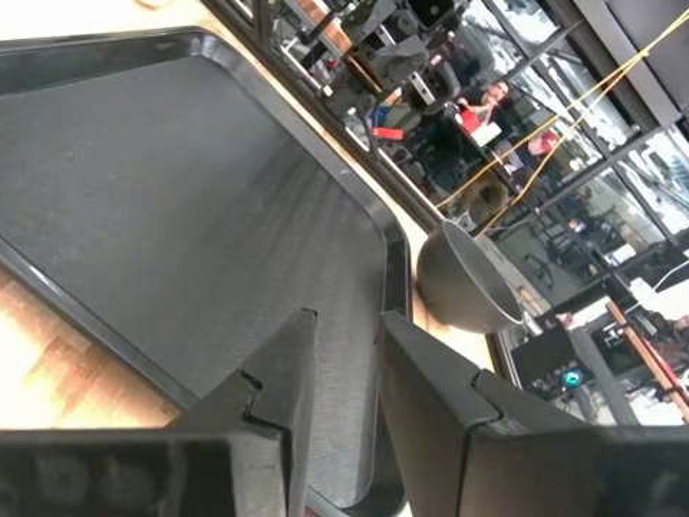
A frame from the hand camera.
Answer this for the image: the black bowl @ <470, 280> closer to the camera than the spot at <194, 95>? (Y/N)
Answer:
N
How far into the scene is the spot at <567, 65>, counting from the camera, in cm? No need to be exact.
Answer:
296
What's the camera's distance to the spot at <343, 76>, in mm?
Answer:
682
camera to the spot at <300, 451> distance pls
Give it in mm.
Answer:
74
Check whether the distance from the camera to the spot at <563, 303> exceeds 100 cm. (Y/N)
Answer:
Y
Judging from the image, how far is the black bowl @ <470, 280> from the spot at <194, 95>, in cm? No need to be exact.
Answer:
34
